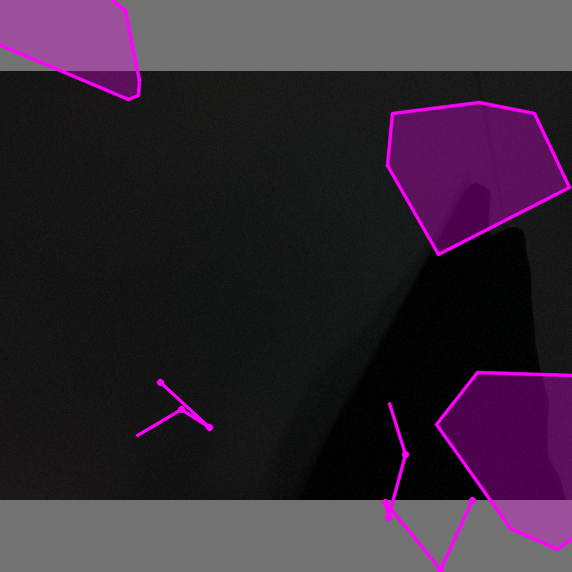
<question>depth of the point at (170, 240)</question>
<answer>13.7 cm</answer>
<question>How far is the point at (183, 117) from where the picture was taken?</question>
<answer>14.0 cm</answer>
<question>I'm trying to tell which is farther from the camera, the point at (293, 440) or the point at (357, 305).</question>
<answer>The point at (357, 305)</answer>
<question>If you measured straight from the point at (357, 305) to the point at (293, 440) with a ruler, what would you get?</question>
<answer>5.8 cm</answer>
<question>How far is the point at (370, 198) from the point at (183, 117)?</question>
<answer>9.6 cm</answer>
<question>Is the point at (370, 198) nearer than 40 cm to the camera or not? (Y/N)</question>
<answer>Y</answer>
